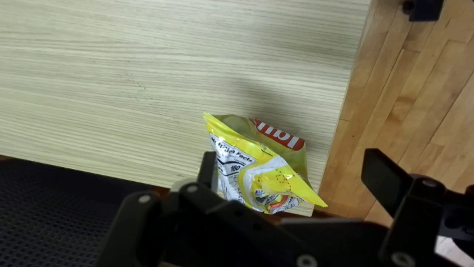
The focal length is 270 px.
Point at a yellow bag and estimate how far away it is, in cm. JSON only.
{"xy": [260, 152], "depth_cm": 22.1}
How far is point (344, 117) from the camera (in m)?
1.024
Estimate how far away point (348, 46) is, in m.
0.236
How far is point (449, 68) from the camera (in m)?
0.864
